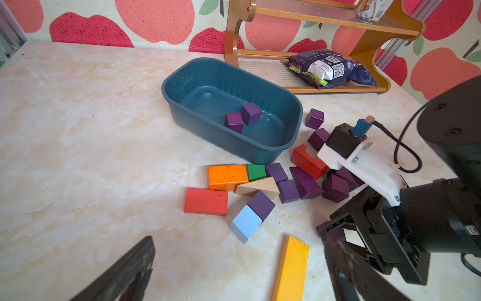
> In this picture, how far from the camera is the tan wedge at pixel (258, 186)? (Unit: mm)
250
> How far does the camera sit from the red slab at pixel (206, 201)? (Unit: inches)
9
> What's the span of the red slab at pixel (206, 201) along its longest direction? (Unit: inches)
2
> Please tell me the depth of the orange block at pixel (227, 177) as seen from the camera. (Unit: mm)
250
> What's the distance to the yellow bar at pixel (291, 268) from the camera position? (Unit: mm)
211
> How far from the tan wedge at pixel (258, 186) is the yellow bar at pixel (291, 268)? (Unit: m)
0.10
